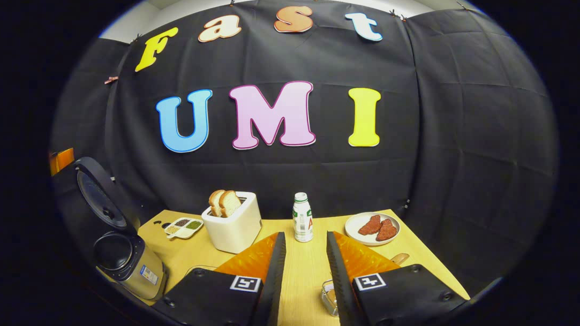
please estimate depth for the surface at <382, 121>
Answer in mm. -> Its depth is about 758 mm.
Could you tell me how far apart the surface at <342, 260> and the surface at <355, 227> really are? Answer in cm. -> The distance is about 56.7 cm.
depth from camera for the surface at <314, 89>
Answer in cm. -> Close to 70.2 cm.
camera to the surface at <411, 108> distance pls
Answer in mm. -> About 753 mm from the camera.
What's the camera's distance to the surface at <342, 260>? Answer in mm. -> The camera is 90 mm from the surface at <342, 260>.
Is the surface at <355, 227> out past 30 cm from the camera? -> yes
